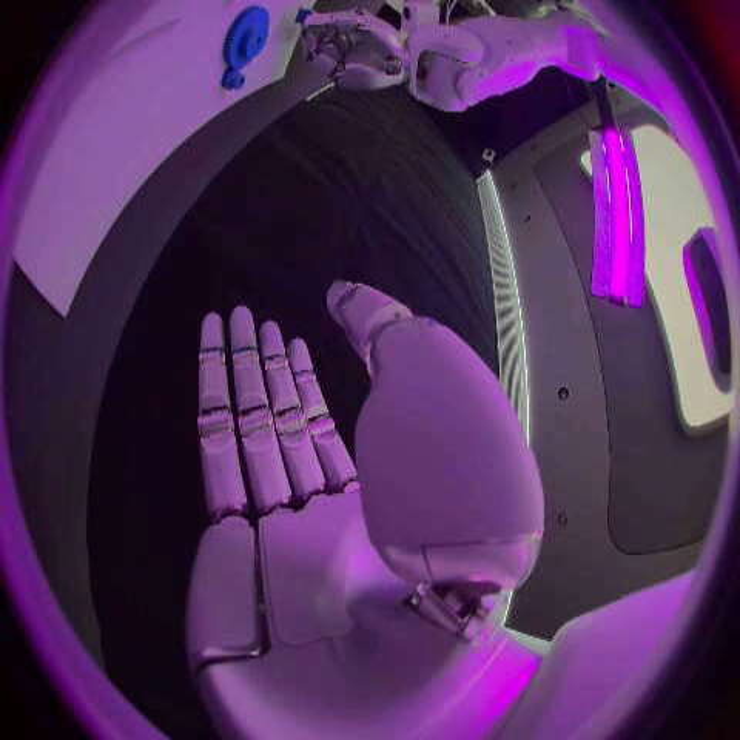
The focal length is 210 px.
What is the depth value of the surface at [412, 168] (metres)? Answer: About 1.05 meters.
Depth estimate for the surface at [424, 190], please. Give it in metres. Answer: About 1.07 meters.
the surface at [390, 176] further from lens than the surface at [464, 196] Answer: No.
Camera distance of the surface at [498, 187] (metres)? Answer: About 1.60 meters.
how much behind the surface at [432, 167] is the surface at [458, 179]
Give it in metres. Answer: About 0.23 meters.
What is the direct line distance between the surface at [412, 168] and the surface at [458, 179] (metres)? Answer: About 0.75 meters.
